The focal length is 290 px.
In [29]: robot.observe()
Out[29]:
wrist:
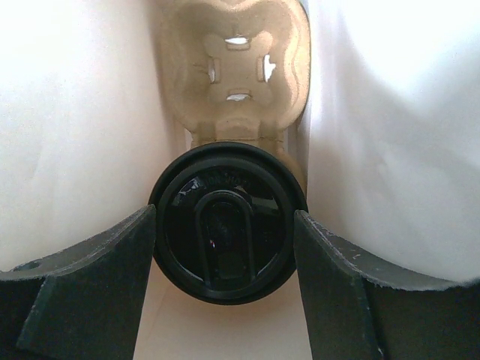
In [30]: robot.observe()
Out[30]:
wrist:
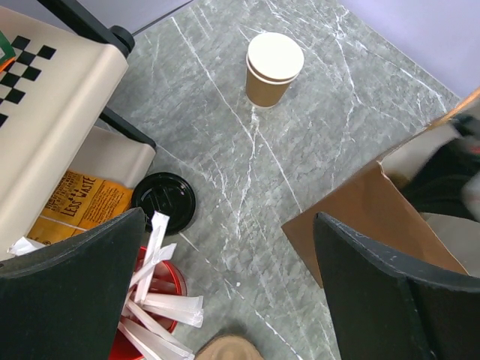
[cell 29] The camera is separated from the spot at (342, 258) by 8.6 centimetres.
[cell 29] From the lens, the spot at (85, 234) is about 12.9 centimetres away.
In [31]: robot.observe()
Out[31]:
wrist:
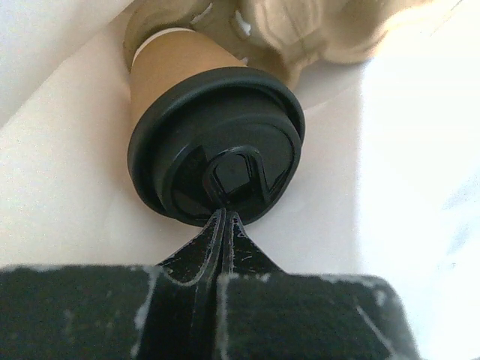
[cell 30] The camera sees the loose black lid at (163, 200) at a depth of 43.7 centimetres.
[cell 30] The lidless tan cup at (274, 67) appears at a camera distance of 44.1 centimetres.
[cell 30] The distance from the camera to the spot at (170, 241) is 44.0 centimetres.
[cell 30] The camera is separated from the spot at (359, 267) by 9.0 centimetres.
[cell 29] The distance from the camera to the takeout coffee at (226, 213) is 14.6 centimetres.
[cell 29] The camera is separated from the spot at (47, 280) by 6.4 centimetres.
